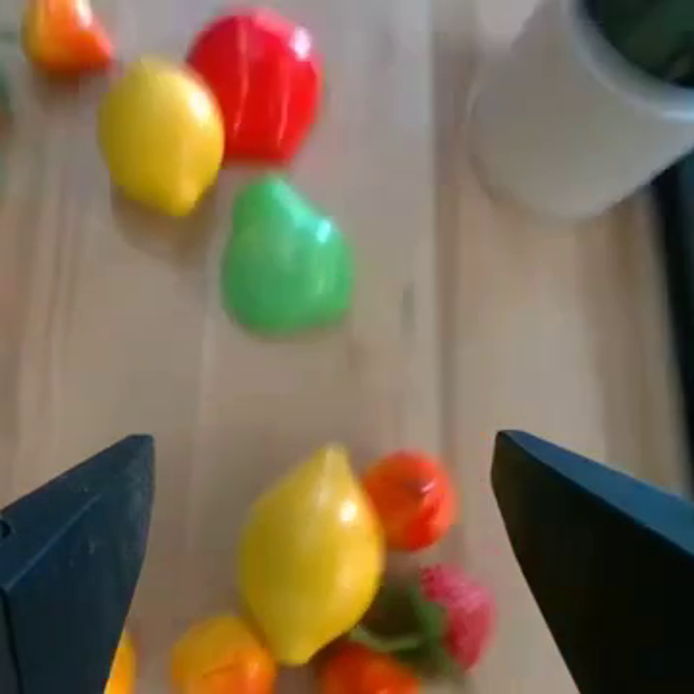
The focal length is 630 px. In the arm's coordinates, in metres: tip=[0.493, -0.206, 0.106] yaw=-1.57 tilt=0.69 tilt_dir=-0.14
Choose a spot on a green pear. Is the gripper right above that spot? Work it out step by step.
Green pear: pixel (288, 261)
Spot straight below the gripper: (279, 495)
Error right in the image ≈ 0.004 m
Error up in the image ≈ 0.081 m
Image right, in the arm's axes = (cos(yaw), sin(yaw)) = (cos(-1.57), sin(-1.57)) = (0.001, -1.000)
Image up, in the arm's axes = (-sin(yaw), cos(yaw)) = (1.000, 0.001)
Move = error right × image right + error up × image up = 0.004 × (0.001, -1.000) + 0.081 × (1.000, 0.001) = (0.081, -0.004) m
Goal = tip + move = (0.493, -0.206) + (0.081, -0.004) = (0.574, -0.210) m
Length of the move = √(0.081² + (-0.004)²) = 0.081 m
Lined up (within 0.02 m)? 0.081 ≥ 0.02, so no
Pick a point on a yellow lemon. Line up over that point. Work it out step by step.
Yellow lemon: pixel (307, 550)
Spot straight below the gripper: (279, 495)
Error right in the image ≈ 0.007 m
Error up in the image ≈ -0.016 m
Image right, in the arm's axes = (cos(yaw), sin(yaw)) = (cos(-1.57), sin(-1.57)) = (0.001, -1.000)
Image up, in the arm's axes = (-sin(yaw), cos(yaw)) = (1.000, 0.001)
Move = error right × image right + error up × image up = 0.007 × (0.001, -1.000) + (-0.016) × (1.000, 0.001) = (-0.016, -0.007) m
Goal = tip + move = (0.493, -0.206) + (-0.016, -0.007) = (0.477, -0.213) m
Length of the move = √((-0.016)² + (-0.007)²) = 0.017 m
Lined up before the move (within 0.02 m)? 0.017 < 0.02, so yes
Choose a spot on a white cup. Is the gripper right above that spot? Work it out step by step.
White cup: pixel (612, 97)
Spot straight below the gripper: (279, 495)
Error right in the image ≈ 0.098 m
Error up in the image ≈ 0.118 m
Image right, in the arm's axes = (cos(yaw), sin(yaw)) = (cos(-1.57), sin(-1.57)) = (0.001, -1.000)
Image up, in the arm's axes = (-sin(yaw), cos(yaw)) = (1.000, 0.001)
Move = error right × image right + error up × image up = 0.098 × (0.001, -1.000) + 0.118 × (1.000, 0.001) = (0.118, -0.098) m
Goal = tip + move = (0.493, -0.206) + (0.118, -0.098) = (0.611, -0.304) m
Length of the move = √(0.118² + (-0.098)²) = 0.153 m
Lined up (within 0.02 m)? 0.153 ≥ 0.02, so no
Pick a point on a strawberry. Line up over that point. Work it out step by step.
Strawberry: pixel (448, 615)
Spot straight below the gripper: (279, 495)
Error right in the image ≈ 0.051 m
Error up in the image ≈ -0.034 m
Image right, in the arm's axes = (cos(yaw), sin(yaw)) = (cos(-1.57), sin(-1.57)) = (0.001, -1.000)
Image up, in the arm's axes = (-sin(yaw), cos(yaw)) = (1.000, 0.001)
Move = error right × image right + error up × image up = 0.051 × (0.001, -1.000) + (-0.034) × (1.000, 0.001) = (-0.034, -0.051) m
Goal = tip + move = (0.493, -0.206) + (-0.034, -0.051) = (0.459, -0.257) m
Length of the move = √((-0.034)² + (-0.051)²) = 0.061 m
Lined up before the move (within 0.02 m)? 0.061 ≥ 0.02, so no
